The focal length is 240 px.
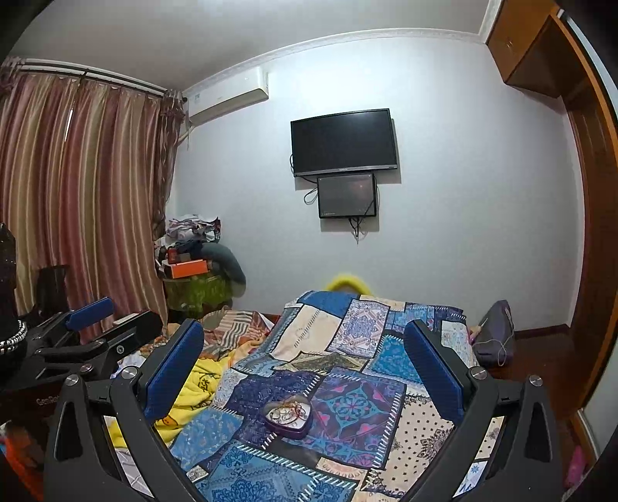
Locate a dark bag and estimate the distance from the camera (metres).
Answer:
(496, 334), 1.086 metres

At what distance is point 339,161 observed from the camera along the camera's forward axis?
4.974 feet

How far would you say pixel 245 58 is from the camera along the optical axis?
64.31 inches

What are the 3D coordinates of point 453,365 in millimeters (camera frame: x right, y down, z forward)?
(58, 42, 70)

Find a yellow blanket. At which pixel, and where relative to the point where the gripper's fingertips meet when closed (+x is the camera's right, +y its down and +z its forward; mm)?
(192, 390), offset (-317, 357, 432)

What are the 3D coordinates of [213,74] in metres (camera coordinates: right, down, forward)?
(-0.902, -1.853, 1.799)

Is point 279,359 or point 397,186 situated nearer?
point 279,359

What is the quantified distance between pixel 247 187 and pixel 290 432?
181.7cm

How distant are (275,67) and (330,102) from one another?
26.60 inches

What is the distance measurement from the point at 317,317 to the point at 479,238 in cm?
127.5

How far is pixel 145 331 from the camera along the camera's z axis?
12.1cm

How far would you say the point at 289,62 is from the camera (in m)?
1.557

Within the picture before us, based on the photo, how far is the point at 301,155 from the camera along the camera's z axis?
1604 millimetres

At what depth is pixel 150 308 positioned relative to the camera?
1.663 m

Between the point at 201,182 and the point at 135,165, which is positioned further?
the point at 201,182

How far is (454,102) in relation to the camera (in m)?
1.185

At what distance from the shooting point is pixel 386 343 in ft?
2.513

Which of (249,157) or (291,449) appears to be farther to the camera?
(249,157)

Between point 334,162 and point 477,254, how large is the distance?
1.198 m
